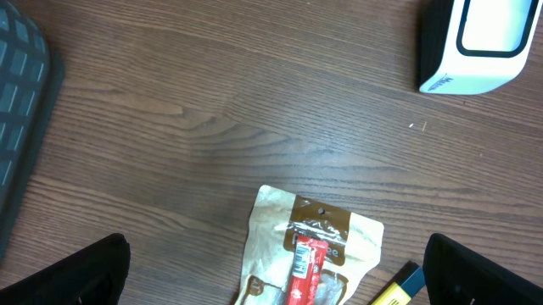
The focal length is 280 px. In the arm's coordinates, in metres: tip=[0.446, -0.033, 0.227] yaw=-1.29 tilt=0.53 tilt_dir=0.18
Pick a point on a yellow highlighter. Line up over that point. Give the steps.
Yellow highlighter: pixel (402, 291)
Where the gripper would land: (260, 195)
Offset right in the picture ≈ 0.163 m
Offset up in the picture ≈ -0.107 m
Picture right, in the arm's axes = (cos(yaw), sin(yaw)) = (cos(-1.29), sin(-1.29)) = (0.277, -0.961)
Picture up, in the arm's axes = (-sin(yaw), cos(yaw)) = (0.961, 0.277)
Move = offset right × picture right + offset up × picture up = 0.163 × (0.277, -0.961) + (-0.107) × (0.961, 0.277) = (-0.058, -0.186) m
New position = tip + move = (0.446, -0.033) + (-0.058, -0.186) = (0.388, -0.219) m
Length of the move = √((-0.058)² + (-0.186)²) = 0.195 m
Lined up to begin with (within 0.02 m)? 0.195 ≥ 0.02, so no
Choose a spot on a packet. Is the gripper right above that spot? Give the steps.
Packet: pixel (289, 216)
Where the gripper would land: (260, 195)
Offset right in the picture ≈ 0.033 m
Offset up in the picture ≈ -0.023 m
Picture right, in the arm's axes = (cos(yaw), sin(yaw)) = (cos(-1.29), sin(-1.29)) = (0.277, -0.961)
Picture up, in the arm's axes = (-sin(yaw), cos(yaw)) = (0.961, 0.277)
Move = offset right × picture right + offset up × picture up = 0.033 × (0.277, -0.961) + (-0.023) × (0.961, 0.277) = (-0.013, -0.038) m
New position = tip + move = (0.446, -0.033) + (-0.013, -0.038) = (0.433, -0.071) m
Length of the move = √((-0.013)² + (-0.038)²) = 0.040 m
Lined up (within 0.02 m)? 0.040 ≥ 0.02, so no
